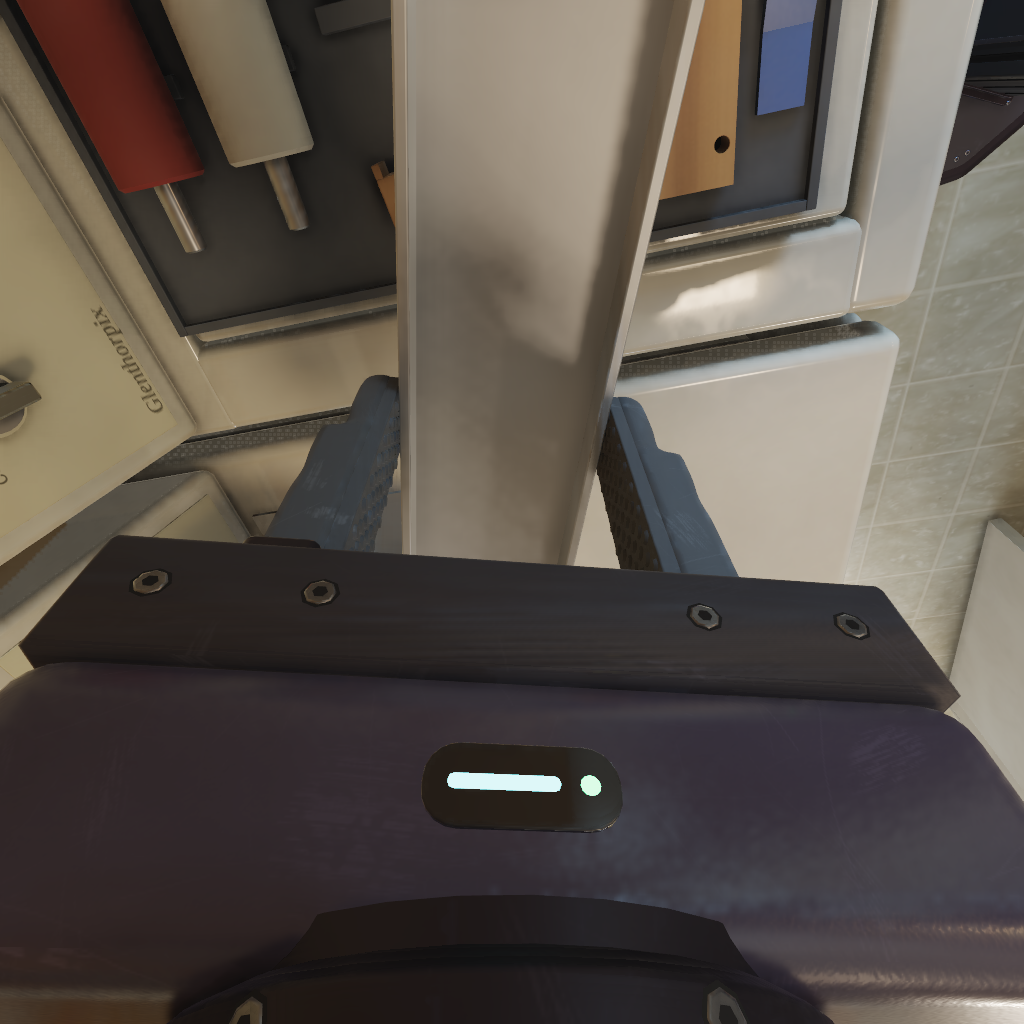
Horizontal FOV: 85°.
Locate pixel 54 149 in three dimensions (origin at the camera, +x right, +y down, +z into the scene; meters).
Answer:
(-0.257, -0.204, 0.313)

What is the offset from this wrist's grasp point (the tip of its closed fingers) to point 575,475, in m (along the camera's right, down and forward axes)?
(0.023, 0.016, 0.015)

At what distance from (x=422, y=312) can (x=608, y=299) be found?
0.158 feet

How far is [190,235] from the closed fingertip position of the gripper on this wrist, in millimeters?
259

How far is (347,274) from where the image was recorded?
34.6cm

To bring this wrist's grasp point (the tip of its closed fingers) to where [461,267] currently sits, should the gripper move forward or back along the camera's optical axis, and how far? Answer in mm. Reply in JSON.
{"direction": "back", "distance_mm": 23}

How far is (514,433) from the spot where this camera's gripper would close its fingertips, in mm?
8

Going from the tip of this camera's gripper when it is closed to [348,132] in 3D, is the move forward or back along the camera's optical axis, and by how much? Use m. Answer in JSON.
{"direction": "forward", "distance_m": 0.140}

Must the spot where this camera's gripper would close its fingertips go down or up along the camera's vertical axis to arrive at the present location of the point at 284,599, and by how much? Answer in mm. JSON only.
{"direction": "down", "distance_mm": 38}

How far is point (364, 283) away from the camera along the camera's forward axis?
34.9 centimetres

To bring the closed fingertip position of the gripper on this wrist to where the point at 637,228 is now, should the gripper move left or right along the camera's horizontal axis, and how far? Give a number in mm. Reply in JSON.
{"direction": "right", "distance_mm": 31}

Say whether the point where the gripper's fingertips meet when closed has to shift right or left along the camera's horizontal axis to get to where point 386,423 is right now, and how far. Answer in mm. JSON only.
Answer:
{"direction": "left", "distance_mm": 27}

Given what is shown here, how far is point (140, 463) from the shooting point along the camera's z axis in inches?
14.90

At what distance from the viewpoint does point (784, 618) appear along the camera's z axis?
0.076 meters

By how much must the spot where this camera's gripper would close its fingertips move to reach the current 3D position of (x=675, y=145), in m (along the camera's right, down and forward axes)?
(0.090, -0.167, 0.134)

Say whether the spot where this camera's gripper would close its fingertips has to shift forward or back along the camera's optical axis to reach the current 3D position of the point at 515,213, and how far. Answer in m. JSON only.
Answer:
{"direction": "back", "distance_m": 0.030}

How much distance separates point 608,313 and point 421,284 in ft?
0.160

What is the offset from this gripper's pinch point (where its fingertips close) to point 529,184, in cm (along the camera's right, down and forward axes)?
(0.7, -4.8, -3.4)

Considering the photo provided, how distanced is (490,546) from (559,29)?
13.7cm

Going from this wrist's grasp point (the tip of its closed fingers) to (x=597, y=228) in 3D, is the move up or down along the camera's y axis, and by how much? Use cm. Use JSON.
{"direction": "up", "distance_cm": 4.0}
